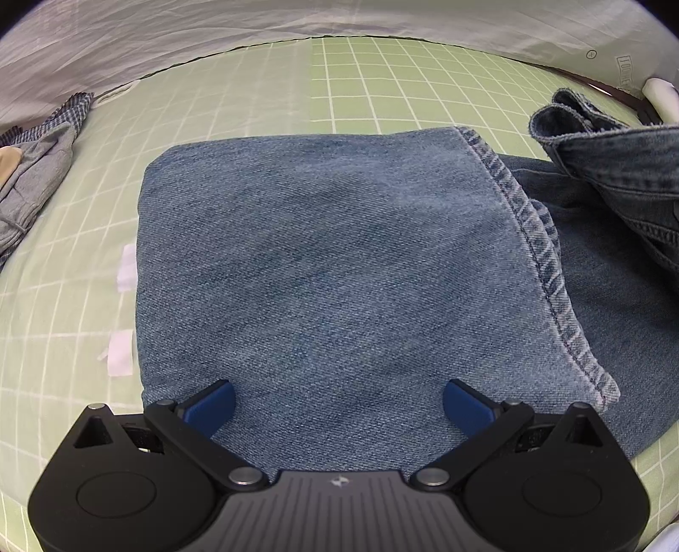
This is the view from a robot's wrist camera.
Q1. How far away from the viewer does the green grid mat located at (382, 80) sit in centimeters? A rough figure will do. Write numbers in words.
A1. Twenty-eight centimetres.

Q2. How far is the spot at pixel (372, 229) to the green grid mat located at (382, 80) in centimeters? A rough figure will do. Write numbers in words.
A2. Twenty-five centimetres.

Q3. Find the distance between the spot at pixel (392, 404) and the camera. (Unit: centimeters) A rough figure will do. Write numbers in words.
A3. Thirteen centimetres.

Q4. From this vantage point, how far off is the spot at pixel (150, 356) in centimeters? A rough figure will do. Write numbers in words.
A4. Thirteen centimetres.

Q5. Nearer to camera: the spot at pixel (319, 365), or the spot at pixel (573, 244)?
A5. The spot at pixel (319, 365).

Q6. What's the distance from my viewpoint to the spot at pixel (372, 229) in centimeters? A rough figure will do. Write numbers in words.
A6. Fifteen centimetres.

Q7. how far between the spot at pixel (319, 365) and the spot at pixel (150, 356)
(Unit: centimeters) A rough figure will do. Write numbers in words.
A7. Eight centimetres.

